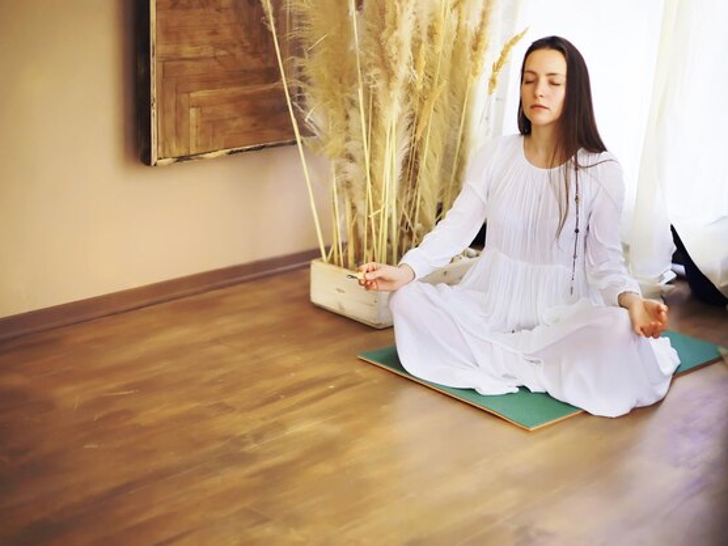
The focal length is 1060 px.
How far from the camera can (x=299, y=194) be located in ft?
13.6

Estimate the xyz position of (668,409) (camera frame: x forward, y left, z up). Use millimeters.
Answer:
(2976, -854, -382)

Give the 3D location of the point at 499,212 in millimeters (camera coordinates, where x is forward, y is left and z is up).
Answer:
(3174, -406, 180)

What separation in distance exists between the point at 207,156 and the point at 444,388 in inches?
49.2

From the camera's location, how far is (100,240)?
11.5ft

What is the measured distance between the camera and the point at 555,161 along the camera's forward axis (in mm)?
3121

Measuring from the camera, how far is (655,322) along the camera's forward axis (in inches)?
109

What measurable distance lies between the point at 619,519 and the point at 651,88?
6.77ft

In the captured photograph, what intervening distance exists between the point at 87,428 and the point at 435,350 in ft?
3.35

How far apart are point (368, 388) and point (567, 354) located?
571 mm

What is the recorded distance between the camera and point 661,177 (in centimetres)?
386

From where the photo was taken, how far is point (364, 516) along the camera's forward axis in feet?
7.62

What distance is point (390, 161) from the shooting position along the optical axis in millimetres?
3522

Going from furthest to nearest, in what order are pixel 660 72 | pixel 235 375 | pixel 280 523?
pixel 660 72 > pixel 235 375 > pixel 280 523

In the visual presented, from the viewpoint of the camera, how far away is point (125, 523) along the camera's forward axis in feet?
7.40

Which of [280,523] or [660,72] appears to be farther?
[660,72]

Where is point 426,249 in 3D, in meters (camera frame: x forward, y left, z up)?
(3.16, -0.19, 0.07)

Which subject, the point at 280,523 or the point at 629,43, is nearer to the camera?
the point at 280,523

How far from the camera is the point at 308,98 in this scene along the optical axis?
12.2 ft

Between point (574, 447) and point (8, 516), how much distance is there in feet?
4.52

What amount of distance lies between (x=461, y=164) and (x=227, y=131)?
84cm

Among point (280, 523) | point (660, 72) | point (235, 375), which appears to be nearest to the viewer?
point (280, 523)

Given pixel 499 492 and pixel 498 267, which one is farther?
pixel 498 267
